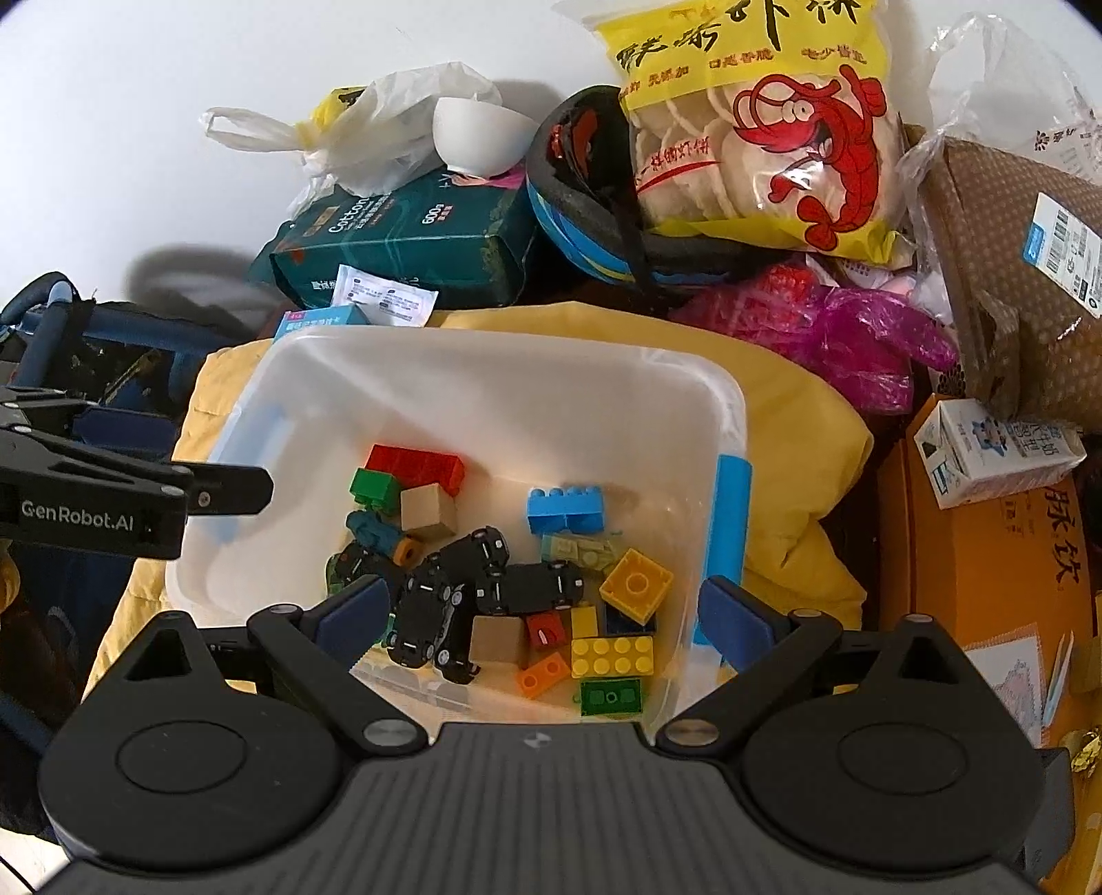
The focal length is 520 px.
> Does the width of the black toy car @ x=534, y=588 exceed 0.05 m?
no
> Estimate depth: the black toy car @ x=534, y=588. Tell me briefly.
I'd say 0.311 m.
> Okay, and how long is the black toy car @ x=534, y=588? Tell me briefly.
close to 0.069 m
